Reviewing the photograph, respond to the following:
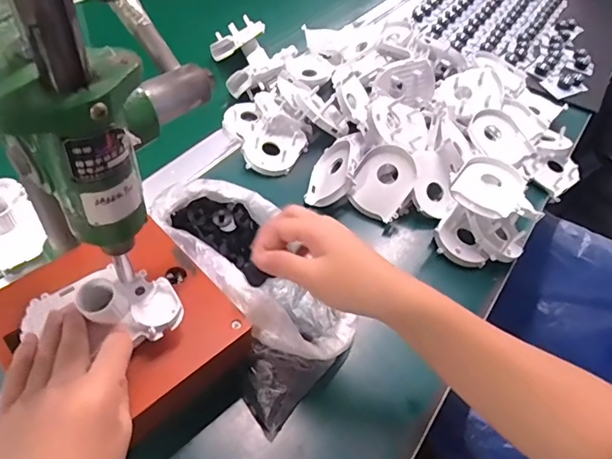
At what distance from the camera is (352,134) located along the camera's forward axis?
61.2cm

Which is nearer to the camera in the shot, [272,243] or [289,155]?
[272,243]

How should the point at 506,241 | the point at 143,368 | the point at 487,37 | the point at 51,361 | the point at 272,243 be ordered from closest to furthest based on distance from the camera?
the point at 51,361 < the point at 143,368 < the point at 272,243 < the point at 506,241 < the point at 487,37

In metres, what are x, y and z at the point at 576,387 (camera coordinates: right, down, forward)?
(0.190, 0.111, 0.335)

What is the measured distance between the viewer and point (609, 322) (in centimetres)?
81.0

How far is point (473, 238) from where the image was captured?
51.1 cm

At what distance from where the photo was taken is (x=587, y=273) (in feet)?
2.599

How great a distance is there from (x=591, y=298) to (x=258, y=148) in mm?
635

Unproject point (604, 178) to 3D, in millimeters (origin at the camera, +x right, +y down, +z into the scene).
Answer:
(888, -152, 1425)

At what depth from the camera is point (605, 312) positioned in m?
0.810

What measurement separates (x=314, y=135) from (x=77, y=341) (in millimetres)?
392

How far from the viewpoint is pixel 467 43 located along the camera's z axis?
0.814 metres

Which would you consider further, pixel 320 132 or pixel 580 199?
pixel 580 199

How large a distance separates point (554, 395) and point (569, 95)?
1.897 ft

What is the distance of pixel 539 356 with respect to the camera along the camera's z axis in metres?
0.345

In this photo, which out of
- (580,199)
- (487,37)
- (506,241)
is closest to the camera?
(506,241)

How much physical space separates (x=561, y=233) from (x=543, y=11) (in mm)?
436

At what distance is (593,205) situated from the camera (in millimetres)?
1547

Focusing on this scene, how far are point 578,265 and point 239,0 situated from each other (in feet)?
4.194

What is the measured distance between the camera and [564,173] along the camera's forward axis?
0.623 m

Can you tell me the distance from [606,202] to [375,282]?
4.884ft

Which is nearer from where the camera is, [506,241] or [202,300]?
[202,300]

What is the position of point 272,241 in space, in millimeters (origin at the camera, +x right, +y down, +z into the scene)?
(-26, 10, 369)
